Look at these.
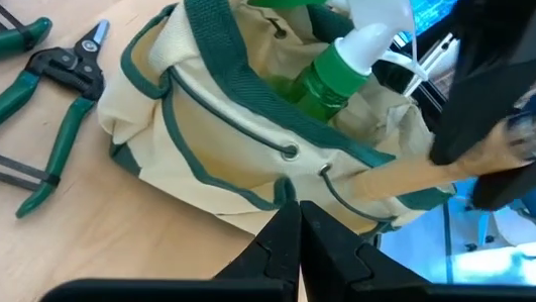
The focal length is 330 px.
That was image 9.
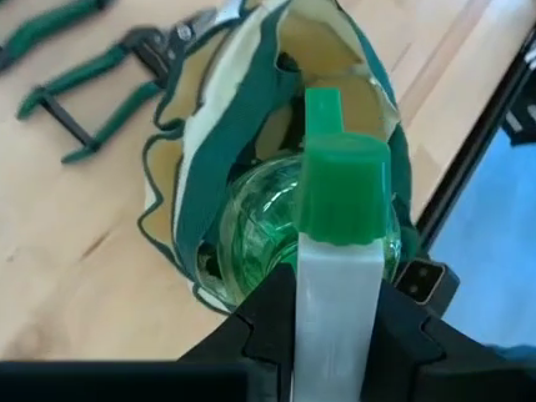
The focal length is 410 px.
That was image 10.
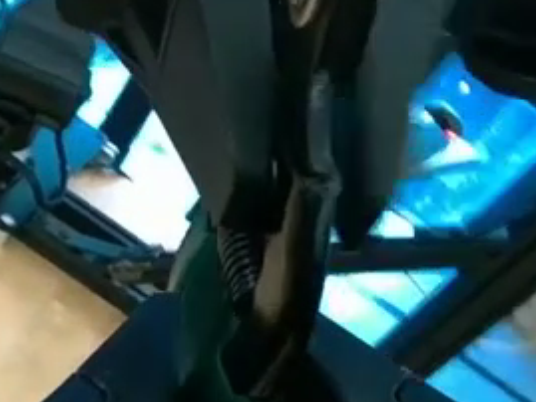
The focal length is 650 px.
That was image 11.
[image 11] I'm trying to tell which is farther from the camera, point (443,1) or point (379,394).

point (443,1)

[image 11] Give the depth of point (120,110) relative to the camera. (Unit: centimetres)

106.9

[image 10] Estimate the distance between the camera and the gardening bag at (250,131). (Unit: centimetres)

20.7

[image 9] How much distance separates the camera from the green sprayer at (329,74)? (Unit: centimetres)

17.6

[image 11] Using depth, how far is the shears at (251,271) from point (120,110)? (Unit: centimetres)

102.6

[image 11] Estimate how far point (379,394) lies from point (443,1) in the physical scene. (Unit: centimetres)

5.9

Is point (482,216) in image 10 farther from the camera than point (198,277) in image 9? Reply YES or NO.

YES

